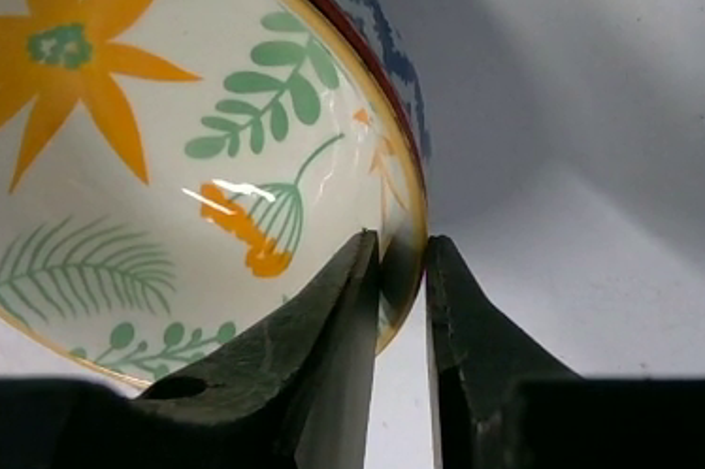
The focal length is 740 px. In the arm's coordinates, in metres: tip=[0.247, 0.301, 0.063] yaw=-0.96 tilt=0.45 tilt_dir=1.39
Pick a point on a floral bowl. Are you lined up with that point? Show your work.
Floral bowl: at (100, 110)
Going straight down, the gripper lands at: (401, 249)
Gap right in the image ≈ -0.090 m
Gap up in the image ≈ 0.006 m
Image right, in the arm's axes = (cos(yaw), sin(yaw)) = (cos(-0.96), sin(-0.96)) = (0.574, -0.819)
Image up, in the arm's axes = (-sin(yaw), cos(yaw)) = (0.819, 0.574)
Move = gap right × image right + gap up × image up = -0.090 × (0.574, -0.819) + 0.006 × (0.819, 0.574) = (-0.047, 0.077) m
New position = tip + move = (0.247, 0.301) + (-0.047, 0.077) = (0.200, 0.378) m
Length of the move = √((-0.047)² + 0.077²) = 0.090 m
Lined up (within 0.02 m)? 0.090 ≥ 0.02, so no
